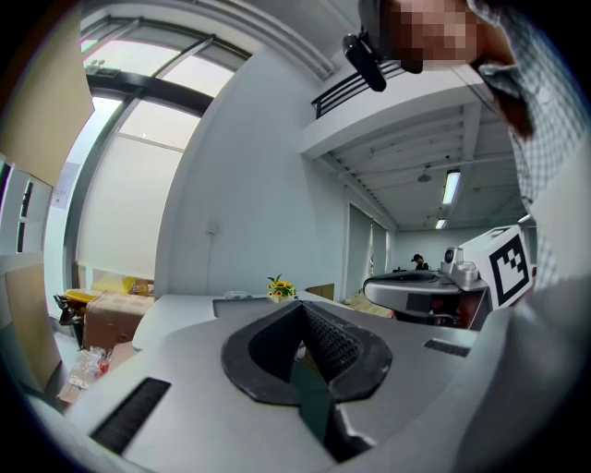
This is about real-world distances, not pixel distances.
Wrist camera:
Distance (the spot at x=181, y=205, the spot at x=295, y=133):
158 cm
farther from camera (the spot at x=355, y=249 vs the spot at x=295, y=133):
the spot at x=355, y=249
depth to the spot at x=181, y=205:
82 cm
